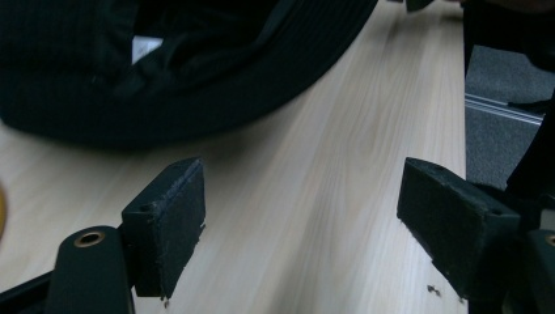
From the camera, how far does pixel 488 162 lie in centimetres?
99.5

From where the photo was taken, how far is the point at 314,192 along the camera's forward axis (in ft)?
0.637

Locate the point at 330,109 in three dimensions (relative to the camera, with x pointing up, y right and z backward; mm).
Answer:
(41, 45, -244)

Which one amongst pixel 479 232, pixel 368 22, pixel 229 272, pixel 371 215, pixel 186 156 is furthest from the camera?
pixel 368 22

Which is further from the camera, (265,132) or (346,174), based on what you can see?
(265,132)

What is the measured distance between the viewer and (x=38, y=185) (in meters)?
0.196

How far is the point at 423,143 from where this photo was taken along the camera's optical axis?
0.222 meters

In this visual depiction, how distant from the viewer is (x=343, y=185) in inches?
7.80

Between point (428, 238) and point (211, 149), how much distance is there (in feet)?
0.543

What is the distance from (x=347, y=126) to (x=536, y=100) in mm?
1431

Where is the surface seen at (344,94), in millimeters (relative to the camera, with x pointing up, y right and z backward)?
(56, 60, -255)

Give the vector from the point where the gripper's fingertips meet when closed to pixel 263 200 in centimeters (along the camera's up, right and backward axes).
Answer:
(-2.2, -1.9, -7.7)

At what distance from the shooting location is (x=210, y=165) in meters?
0.207

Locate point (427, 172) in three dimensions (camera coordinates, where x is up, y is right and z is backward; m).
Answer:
(-0.004, 0.045, -0.085)

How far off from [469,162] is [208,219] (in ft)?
3.564

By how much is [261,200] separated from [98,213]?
0.106m

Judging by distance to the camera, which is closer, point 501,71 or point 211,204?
point 211,204

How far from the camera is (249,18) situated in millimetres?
286

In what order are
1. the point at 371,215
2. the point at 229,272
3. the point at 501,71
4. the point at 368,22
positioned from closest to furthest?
1. the point at 229,272
2. the point at 371,215
3. the point at 368,22
4. the point at 501,71

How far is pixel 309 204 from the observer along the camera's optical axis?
0.189 meters

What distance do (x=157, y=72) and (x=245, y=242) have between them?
0.168 meters

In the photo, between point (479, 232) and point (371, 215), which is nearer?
point (479, 232)

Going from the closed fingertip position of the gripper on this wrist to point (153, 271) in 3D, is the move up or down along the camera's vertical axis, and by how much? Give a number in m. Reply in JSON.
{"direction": "down", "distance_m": 0.020}

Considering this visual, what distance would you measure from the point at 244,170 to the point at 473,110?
1278mm

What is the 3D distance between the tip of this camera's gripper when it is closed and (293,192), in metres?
0.082

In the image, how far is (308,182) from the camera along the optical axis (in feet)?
0.653

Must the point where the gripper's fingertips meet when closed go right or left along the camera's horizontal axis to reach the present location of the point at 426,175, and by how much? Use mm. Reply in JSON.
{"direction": "right", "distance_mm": 35}
